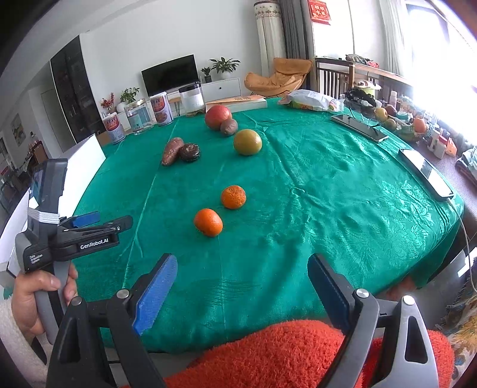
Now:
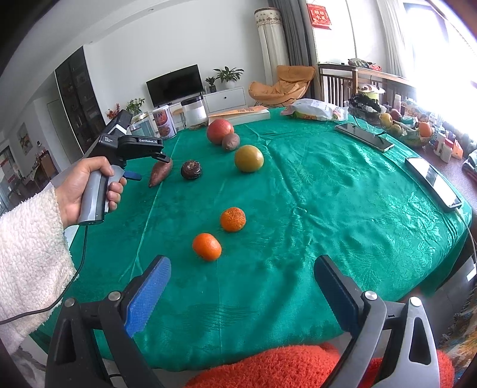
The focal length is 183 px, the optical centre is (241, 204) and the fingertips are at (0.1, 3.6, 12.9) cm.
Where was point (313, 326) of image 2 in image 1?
[316, 299]
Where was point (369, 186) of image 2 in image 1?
[364, 171]
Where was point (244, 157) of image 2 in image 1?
[243, 140]
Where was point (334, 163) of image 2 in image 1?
[330, 150]
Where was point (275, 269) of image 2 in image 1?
[276, 244]
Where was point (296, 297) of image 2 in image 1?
[298, 270]
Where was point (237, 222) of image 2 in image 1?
[238, 199]
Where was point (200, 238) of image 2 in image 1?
[202, 213]
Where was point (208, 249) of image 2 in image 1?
[210, 224]
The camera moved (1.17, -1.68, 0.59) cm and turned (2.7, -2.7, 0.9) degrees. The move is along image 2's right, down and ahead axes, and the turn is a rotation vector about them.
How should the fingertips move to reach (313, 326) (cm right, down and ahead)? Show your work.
Match in image 1: (316, 299)
Lens distortion: too large to triangulate
Estimated depth ≈ 12.8 cm
Right of the camera ≈ 6.5 cm
Down from the camera ≈ 10.9 cm
From the fingertips = (right, down, depth) - fingertips = (6.5, 10.9, 12.8) - (0.1, 3.6, 12.9) = (6.4, 7.3, -0.1) cm
If I closed now, would that point be between the fingertips? no
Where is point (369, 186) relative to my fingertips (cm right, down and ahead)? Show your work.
Match in image 1: (364, 171)
Lens distortion: too large to triangulate
Estimated depth ≈ 24.2 cm
Right of the camera ≈ 20.8 cm
Down from the camera ≈ -3.1 cm
From the fingertips = (right, down, depth) - fingertips = (20.8, -3.1, 24.2) - (0.1, 3.6, 12.9) = (20.7, -6.7, 11.3) cm
If I closed now, would that point be between the fingertips? no
